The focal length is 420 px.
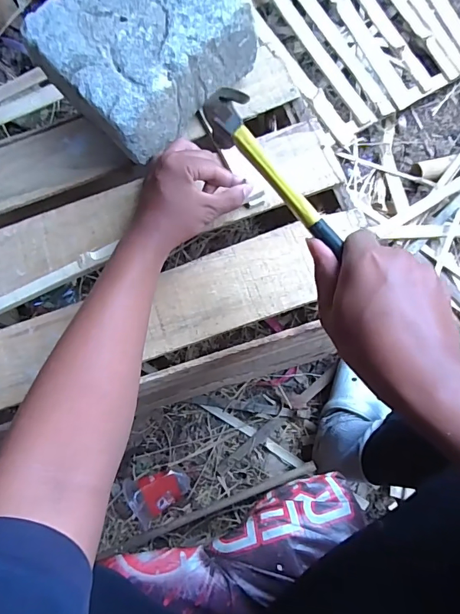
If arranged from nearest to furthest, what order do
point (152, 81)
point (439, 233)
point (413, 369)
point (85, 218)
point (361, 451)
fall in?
point (413, 369)
point (152, 81)
point (85, 218)
point (361, 451)
point (439, 233)

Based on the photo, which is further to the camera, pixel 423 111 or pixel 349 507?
pixel 423 111

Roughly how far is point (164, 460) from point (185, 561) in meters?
0.264

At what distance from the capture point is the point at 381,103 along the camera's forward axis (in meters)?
0.853

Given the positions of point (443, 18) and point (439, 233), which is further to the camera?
point (443, 18)

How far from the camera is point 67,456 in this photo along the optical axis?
11.67 inches

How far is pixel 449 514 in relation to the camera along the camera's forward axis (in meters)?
0.408

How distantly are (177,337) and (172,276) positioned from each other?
0.070 metres

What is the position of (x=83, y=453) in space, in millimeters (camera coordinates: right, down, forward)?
(-109, 108, 303)

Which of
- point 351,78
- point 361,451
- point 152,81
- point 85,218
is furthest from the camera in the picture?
point 351,78

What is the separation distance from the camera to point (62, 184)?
0.515 metres

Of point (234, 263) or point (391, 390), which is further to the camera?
point (234, 263)

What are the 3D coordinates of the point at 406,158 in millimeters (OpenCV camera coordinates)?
(347, -293, 870)

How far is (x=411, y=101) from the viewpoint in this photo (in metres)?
0.857

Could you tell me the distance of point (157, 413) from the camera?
0.768 m

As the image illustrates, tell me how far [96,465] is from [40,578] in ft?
0.268

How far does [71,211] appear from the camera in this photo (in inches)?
19.89

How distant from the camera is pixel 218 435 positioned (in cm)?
78.1

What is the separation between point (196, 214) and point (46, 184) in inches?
8.49

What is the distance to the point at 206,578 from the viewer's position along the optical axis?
0.496 metres

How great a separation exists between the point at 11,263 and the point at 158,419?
0.400m

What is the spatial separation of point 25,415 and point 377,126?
848 millimetres

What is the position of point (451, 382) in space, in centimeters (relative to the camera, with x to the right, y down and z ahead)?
(13.4, 4.6, 26.4)
